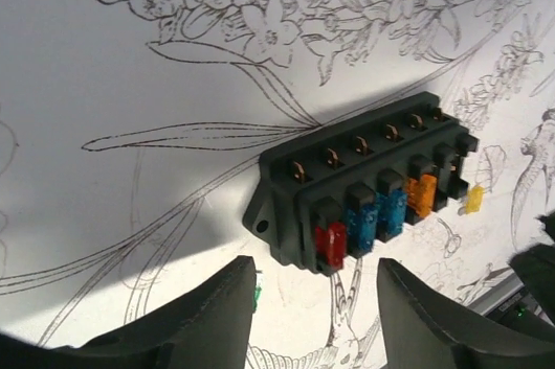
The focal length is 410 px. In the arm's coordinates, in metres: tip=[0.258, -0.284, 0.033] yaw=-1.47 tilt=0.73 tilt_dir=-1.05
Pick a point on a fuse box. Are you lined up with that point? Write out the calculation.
Fuse box: pixel (341, 187)
Where the gripper would land, going straight down: (287, 252)
Gap right in the image ~ 0.019 m
Gap up in the image ~ 0.026 m
Image right, in the arm's axes = (cos(yaw), sin(yaw)) = (cos(-1.47), sin(-1.47)) = (0.101, -0.995)
Image up, in the arm's axes = (-sin(yaw), cos(yaw)) = (0.995, 0.101)
Move = gap right * image right + gap up * image up = 0.019 * (0.101, -0.995) + 0.026 * (0.995, 0.101) = (0.028, -0.016) m
Goal = tip + move = (0.258, -0.284) + (0.028, -0.016) = (0.286, -0.300) m
Distance to move = sqrt(0.028**2 + (-0.016)**2) = 0.032 m
Lined up (within 0.02 m)? 0.032 >= 0.02, so no
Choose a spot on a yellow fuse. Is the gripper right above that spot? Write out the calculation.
Yellow fuse: pixel (476, 201)
Where the gripper would land, going straight down: (287, 252)
Gap right in the image ~ 0.166 m
Gap up in the image ~ -0.050 m (measured in the arm's xy plane; from this camera angle, the point appears above the landing spot)
Image right, in the arm's axes = (cos(yaw), sin(yaw)) = (cos(-1.47), sin(-1.47)) = (0.101, -0.995)
Image up, in the arm's axes = (-sin(yaw), cos(yaw)) = (0.995, 0.101)
Move = gap right * image right + gap up * image up = 0.166 * (0.101, -0.995) + (-0.050) * (0.995, 0.101) = (-0.033, -0.170) m
Goal = tip + move = (0.258, -0.284) + (-0.033, -0.170) = (0.225, -0.454) m
Distance to move = sqrt((-0.033)**2 + (-0.170)**2) = 0.173 m
Lined up (within 0.02 m)? 0.173 >= 0.02, so no
